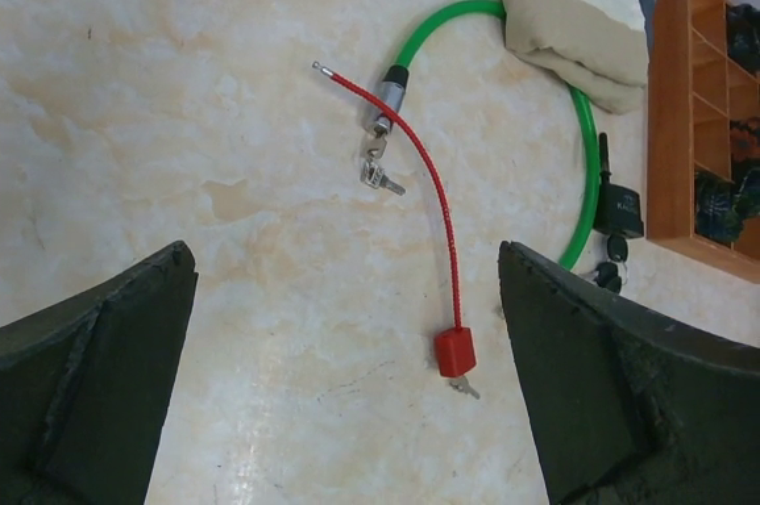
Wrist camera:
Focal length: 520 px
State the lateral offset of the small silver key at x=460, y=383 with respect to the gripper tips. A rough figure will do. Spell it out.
ninety-two millimetres right
